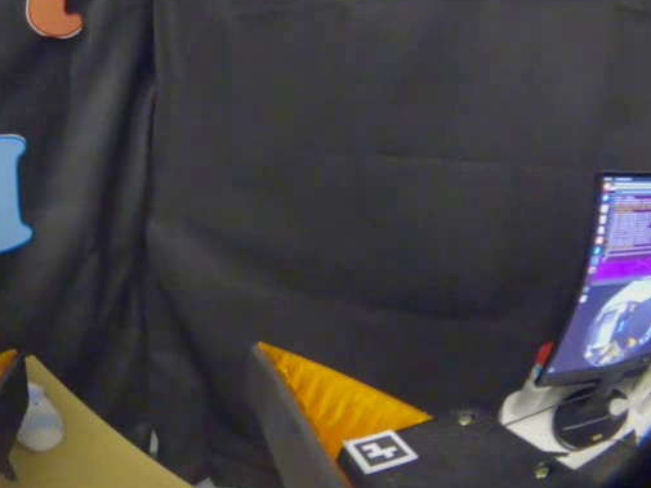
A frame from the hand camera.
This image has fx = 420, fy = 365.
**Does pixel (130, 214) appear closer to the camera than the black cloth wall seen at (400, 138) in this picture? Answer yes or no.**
no

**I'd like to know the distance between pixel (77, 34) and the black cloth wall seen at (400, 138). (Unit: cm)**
Close to 75.6 cm.

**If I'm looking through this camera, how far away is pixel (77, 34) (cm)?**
Estimated at 72.7 cm.

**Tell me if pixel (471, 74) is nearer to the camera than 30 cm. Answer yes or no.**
no

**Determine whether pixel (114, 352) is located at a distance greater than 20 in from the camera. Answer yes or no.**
yes

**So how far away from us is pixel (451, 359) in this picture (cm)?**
That's 75.4 cm.

